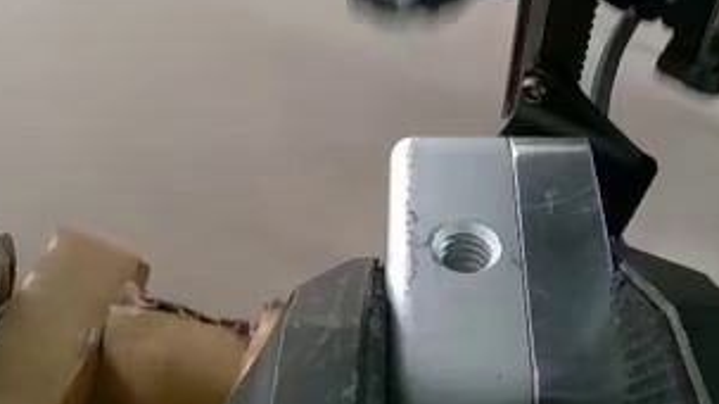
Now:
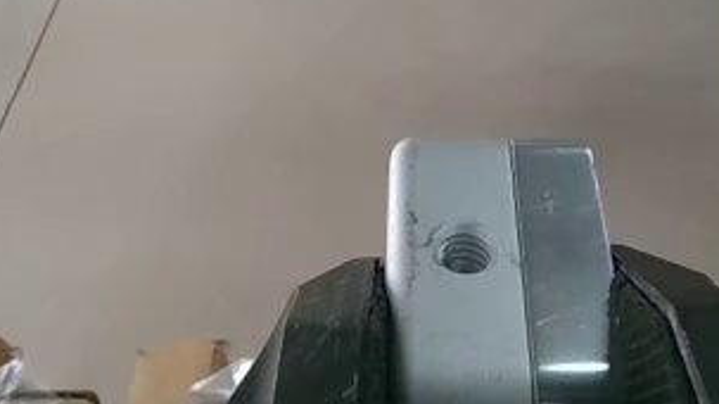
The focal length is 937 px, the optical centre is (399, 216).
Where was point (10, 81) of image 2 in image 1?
out of view
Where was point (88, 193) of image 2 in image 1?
out of view
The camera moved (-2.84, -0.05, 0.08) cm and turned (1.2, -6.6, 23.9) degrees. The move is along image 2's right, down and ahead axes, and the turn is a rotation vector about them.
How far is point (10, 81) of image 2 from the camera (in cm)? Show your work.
Same point in image 1: out of view, so can't triangulate
Estimated depth: about 32.6 cm
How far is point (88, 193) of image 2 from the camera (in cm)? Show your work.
Same point in image 1: out of view, so can't triangulate
Estimated depth: about 28.2 cm
